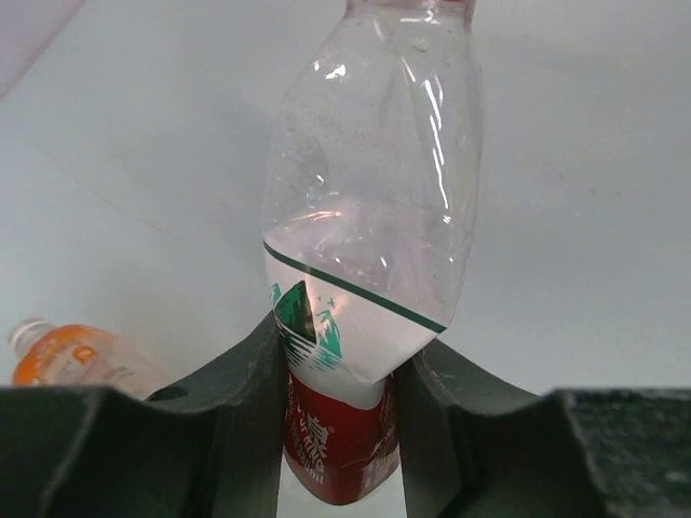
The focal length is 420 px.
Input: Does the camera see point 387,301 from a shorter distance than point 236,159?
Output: yes
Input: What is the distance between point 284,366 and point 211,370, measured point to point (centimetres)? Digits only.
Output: 2.7
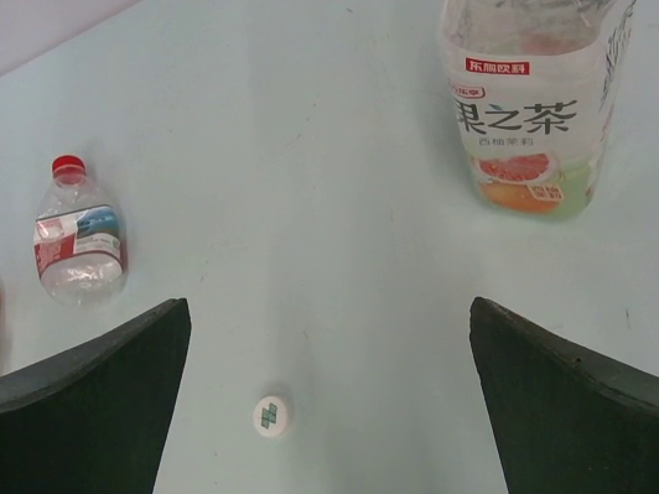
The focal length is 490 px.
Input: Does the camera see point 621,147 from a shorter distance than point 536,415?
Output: no
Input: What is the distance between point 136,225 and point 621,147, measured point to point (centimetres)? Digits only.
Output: 42.9
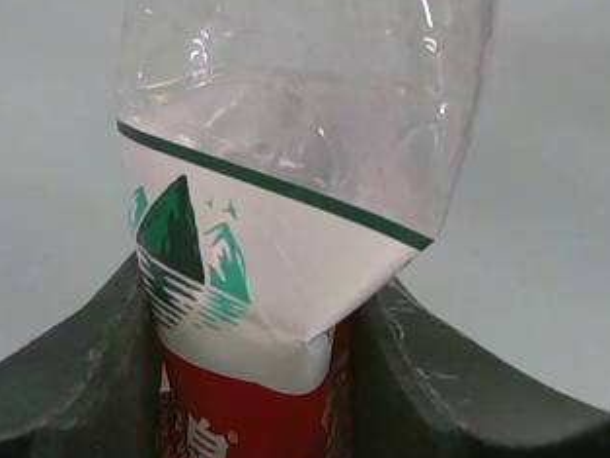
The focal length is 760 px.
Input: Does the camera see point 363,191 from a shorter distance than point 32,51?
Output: yes
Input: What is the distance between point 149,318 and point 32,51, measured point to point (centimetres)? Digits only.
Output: 40.7
